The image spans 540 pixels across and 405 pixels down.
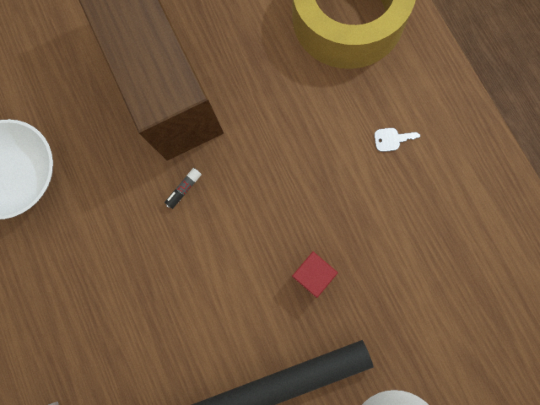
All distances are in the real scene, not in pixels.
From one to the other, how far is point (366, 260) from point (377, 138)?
0.118 meters

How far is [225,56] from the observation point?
482 millimetres

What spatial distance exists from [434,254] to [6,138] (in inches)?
16.96

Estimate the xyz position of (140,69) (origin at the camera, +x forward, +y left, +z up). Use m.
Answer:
(0.387, 0.107, 0.110)

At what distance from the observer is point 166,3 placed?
1.627 ft

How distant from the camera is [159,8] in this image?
1.299ft

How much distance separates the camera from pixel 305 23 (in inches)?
17.00

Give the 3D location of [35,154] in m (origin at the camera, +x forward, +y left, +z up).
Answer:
(0.469, 0.235, 0.048)

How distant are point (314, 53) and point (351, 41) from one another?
0.167ft

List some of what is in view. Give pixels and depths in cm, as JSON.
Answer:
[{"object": "key", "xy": [391, 139], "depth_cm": 45.5}, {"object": "cube", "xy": [315, 274], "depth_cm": 41.1}, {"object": "battery", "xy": [182, 188], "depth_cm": 45.0}, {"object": "block", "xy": [153, 74], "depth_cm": 38.6}]

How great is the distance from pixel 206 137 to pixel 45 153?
0.160m

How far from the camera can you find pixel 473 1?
4.558 ft

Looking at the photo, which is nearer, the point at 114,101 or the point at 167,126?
the point at 167,126

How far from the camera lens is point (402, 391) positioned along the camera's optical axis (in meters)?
0.418

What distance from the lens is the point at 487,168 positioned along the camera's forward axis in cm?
44.9

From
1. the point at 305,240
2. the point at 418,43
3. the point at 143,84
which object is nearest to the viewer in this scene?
the point at 143,84

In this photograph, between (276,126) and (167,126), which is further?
(276,126)

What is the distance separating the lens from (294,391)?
1.311 ft
